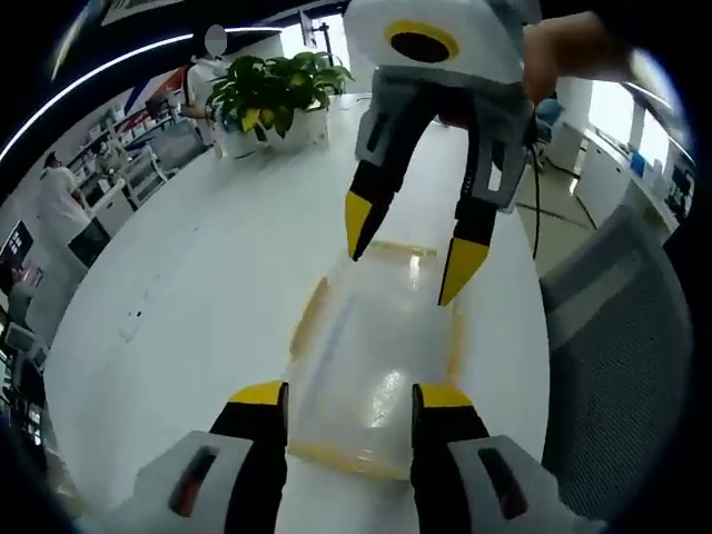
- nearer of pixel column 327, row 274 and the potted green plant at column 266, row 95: pixel column 327, row 274
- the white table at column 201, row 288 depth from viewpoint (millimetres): 302
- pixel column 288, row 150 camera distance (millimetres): 596
